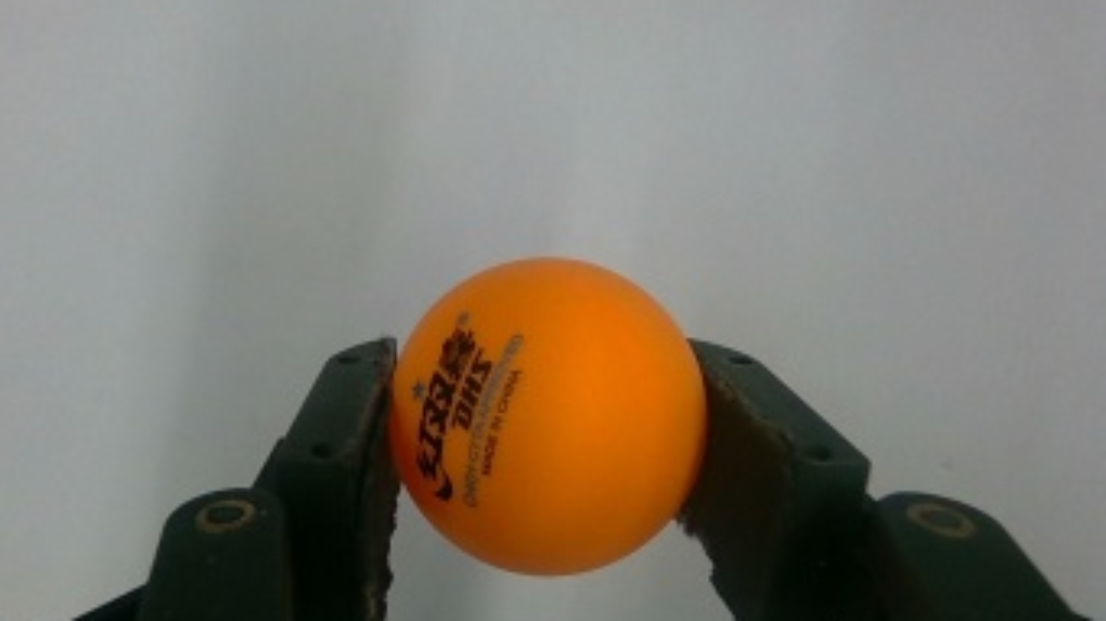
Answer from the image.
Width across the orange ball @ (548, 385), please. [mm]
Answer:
About 35 millimeters.
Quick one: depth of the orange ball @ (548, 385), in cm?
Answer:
Around 7.0 centimeters.
